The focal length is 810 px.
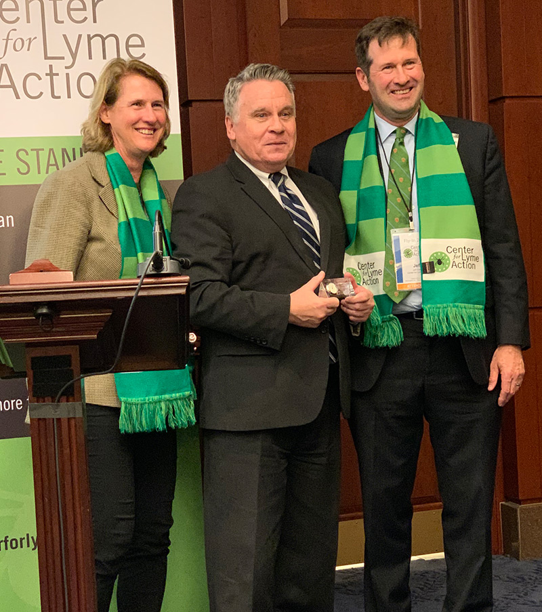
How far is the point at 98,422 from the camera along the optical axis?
7.91 ft

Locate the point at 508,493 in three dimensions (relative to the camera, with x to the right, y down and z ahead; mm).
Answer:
(1060, 838, 3639)

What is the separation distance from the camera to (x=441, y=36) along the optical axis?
11.8 ft

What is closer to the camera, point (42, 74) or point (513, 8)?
point (42, 74)

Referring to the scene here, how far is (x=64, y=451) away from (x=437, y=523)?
254 cm

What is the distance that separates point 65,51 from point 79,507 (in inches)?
69.6

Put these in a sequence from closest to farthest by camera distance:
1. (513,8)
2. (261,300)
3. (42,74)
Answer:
(261,300) → (42,74) → (513,8)

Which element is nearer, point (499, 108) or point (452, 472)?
point (452, 472)

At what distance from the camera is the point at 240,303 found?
87.4 inches

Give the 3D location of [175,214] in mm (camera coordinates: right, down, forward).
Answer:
(-285, -272, 2422)

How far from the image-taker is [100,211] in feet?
8.09

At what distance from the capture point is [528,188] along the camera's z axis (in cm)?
353

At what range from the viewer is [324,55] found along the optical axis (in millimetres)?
3455

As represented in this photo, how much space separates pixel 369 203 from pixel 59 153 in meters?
1.07

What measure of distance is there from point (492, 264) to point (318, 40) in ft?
4.62

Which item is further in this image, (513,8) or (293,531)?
(513,8)

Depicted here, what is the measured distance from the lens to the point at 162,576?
2.60 meters

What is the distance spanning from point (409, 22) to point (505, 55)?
3.29 feet

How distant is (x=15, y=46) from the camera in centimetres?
272

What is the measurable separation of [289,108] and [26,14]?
39.1 inches

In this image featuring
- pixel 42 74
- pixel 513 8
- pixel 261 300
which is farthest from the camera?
pixel 513 8

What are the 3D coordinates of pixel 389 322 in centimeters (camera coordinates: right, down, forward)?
(37, 5, 250)

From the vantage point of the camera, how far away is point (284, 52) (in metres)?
3.41
